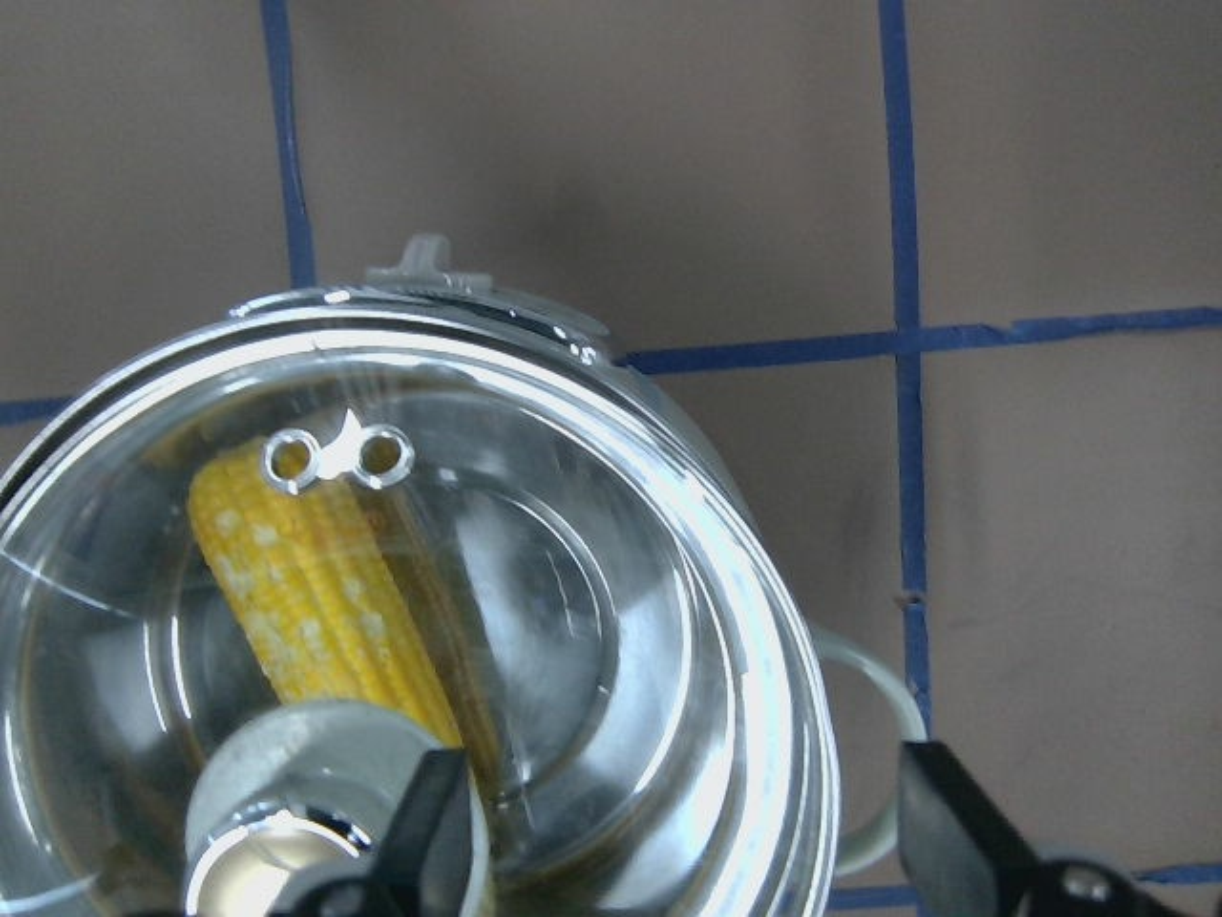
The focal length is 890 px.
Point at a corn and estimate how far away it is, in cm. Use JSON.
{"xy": [298, 568], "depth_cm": 27.2}
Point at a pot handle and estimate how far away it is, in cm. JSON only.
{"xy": [871, 841], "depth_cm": 25.4}
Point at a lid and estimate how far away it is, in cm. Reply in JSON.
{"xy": [401, 501], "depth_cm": 31.1}
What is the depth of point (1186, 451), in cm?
35.9
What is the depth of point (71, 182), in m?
0.356
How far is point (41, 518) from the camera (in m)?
0.238
